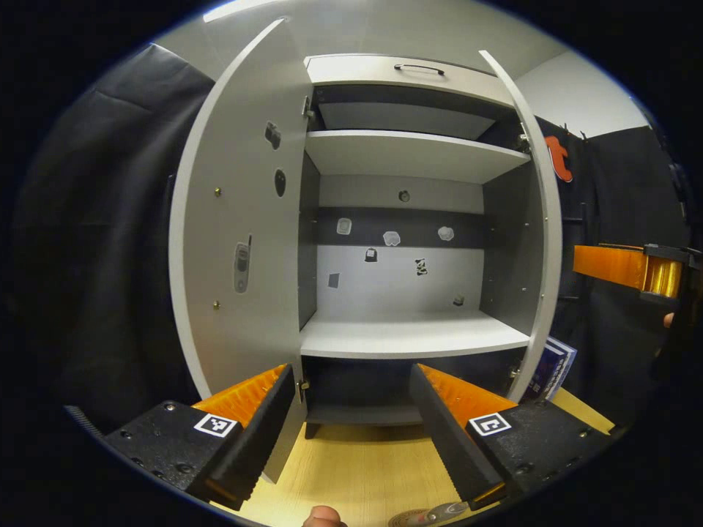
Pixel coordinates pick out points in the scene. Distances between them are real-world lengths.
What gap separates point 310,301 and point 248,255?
37.0 cm

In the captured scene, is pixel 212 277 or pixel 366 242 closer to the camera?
pixel 212 277

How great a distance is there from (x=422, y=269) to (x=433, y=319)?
0.540 feet

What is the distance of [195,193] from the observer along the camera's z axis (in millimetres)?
126

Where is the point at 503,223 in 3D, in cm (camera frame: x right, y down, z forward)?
(38.9, -11.8, 50.2)

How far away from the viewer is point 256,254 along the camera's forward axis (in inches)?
9.09

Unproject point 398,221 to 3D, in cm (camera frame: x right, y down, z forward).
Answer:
(13.1, -13.3, 63.2)

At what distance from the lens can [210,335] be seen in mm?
146

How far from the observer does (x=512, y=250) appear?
1.505 feet

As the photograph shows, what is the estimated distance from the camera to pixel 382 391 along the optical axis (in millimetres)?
473

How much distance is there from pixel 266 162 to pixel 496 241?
578mm

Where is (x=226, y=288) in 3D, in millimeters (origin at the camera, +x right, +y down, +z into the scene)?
(-104, 24, 174)

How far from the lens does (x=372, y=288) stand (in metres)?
0.648

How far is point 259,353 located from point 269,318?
51mm

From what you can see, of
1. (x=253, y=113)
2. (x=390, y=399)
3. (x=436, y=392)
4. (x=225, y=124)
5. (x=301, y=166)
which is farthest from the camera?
(x=390, y=399)

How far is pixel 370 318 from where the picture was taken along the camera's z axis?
570 mm

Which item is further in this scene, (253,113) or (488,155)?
(488,155)

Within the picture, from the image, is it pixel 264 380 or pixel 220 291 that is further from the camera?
pixel 220 291

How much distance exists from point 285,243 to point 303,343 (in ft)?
0.698

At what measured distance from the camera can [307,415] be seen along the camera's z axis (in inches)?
14.99

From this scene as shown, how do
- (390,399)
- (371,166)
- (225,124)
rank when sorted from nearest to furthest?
1. (225,124)
2. (390,399)
3. (371,166)

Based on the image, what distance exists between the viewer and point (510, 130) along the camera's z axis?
1.263ft

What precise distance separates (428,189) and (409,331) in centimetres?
44.6
